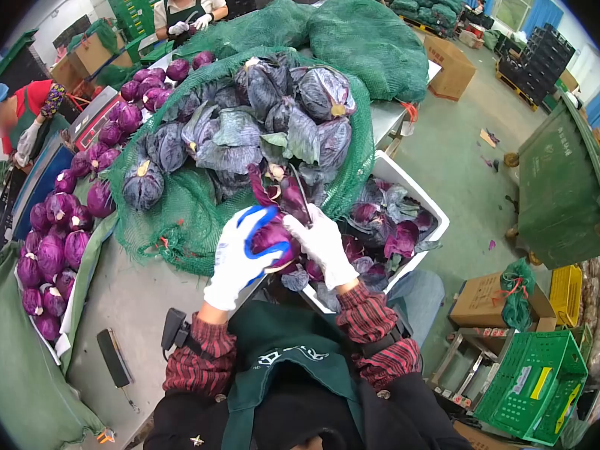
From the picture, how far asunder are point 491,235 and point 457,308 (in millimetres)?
736

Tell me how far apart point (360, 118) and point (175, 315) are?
0.550 m

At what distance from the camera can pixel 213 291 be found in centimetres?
32.6

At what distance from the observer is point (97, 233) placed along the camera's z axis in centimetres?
47.2

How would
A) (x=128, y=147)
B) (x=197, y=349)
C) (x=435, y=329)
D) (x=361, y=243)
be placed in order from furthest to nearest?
(x=435, y=329) → (x=361, y=243) → (x=128, y=147) → (x=197, y=349)

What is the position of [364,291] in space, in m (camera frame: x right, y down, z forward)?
(0.104, 0.106, 0.350)

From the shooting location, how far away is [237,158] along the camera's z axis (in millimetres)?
442

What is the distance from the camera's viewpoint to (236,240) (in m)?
0.335

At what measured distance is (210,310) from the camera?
1.060ft

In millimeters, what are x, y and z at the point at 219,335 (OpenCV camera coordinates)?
(-127, 171, 315)

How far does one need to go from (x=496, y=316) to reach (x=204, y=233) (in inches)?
48.79

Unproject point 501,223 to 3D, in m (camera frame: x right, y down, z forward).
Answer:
(1.685, -0.039, 1.380)

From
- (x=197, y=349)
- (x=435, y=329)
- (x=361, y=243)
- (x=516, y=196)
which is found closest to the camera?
(x=197, y=349)

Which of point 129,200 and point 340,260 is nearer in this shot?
point 340,260

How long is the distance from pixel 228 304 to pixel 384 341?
25.2cm

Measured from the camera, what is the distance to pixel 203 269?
1.441 feet

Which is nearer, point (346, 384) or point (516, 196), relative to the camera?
point (346, 384)

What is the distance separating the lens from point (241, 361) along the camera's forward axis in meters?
0.431

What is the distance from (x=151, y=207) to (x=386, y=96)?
2.542ft

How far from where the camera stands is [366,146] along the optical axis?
51.5 centimetres

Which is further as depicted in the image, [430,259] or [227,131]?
[430,259]

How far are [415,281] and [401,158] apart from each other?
1.318 m

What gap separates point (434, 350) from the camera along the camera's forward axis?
1.165m
